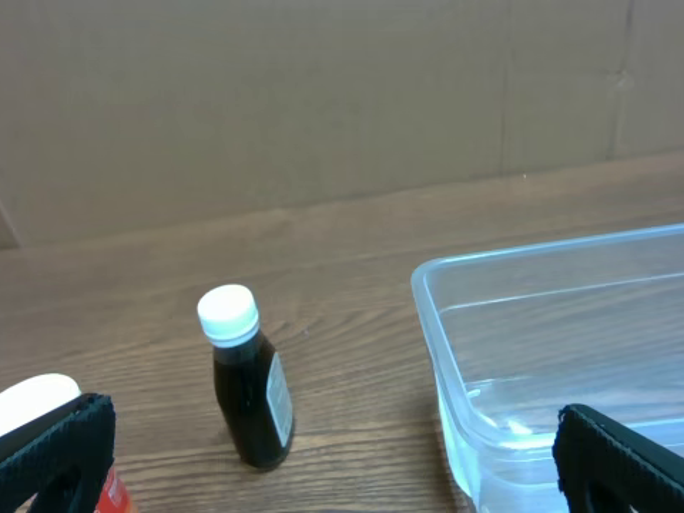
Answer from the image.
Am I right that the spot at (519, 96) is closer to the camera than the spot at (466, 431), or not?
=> Nope
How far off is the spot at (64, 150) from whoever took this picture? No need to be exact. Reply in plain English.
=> It's about 22 inches away.
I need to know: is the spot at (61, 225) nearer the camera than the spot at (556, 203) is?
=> Nope
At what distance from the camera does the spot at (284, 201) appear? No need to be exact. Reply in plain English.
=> Looks like 24 inches.
